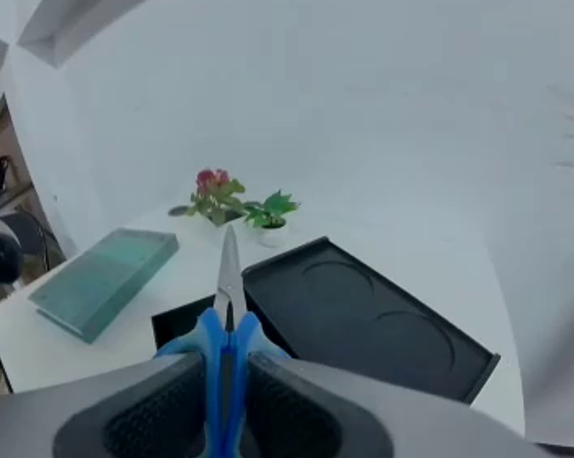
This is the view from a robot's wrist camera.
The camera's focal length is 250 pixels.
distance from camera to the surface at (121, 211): 93.2 centimetres
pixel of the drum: no drum visible
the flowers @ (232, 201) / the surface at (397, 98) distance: 33.4 centimetres
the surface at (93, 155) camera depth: 83.6 centimetres
